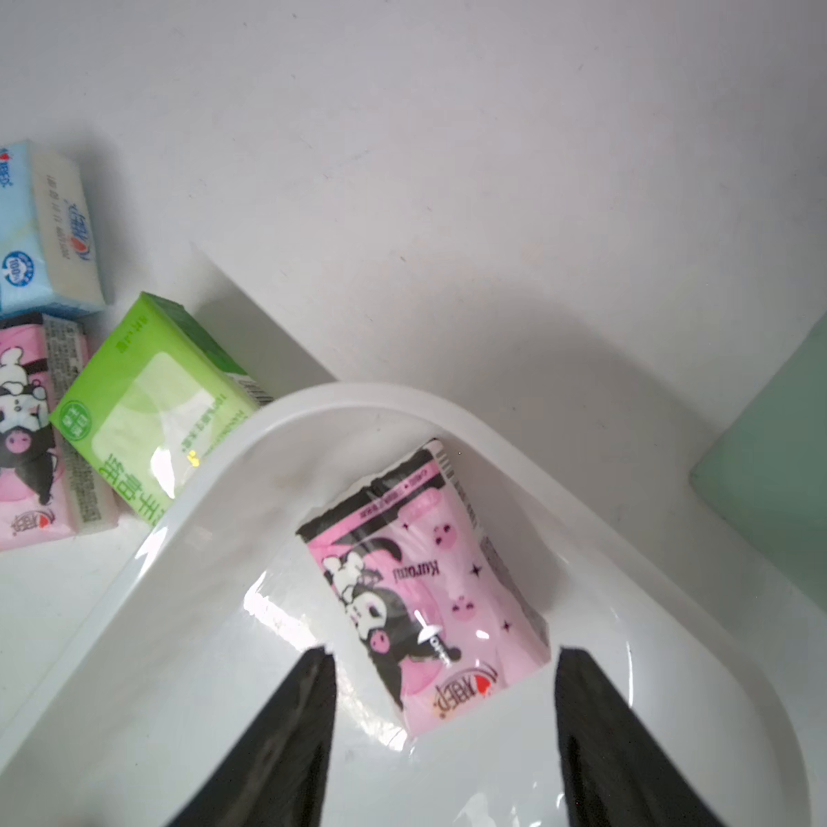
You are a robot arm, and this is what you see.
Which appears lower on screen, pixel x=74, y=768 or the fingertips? In the picture, pixel x=74, y=768 appears lower than the fingertips.
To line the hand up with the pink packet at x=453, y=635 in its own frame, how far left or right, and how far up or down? Shift 0.5 centimetres right and 2.7 centimetres down.
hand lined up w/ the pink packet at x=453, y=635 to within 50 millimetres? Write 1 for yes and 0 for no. 1
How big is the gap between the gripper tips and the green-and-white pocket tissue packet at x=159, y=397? Looks like 11.6 centimetres.
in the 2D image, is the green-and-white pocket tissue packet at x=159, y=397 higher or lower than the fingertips In the 2D image, the green-and-white pocket tissue packet at x=159, y=397 appears higher than the fingertips.
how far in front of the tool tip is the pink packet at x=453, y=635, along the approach 3.1 centimetres or so.
